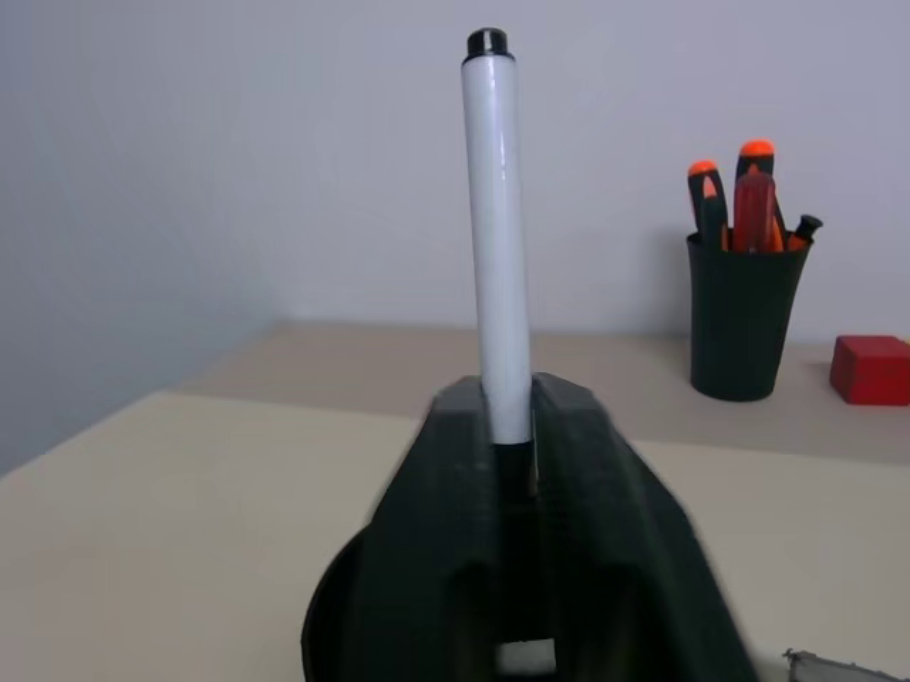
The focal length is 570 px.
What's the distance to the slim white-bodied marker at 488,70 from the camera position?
9 centimetres.
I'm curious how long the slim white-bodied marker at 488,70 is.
7 centimetres.
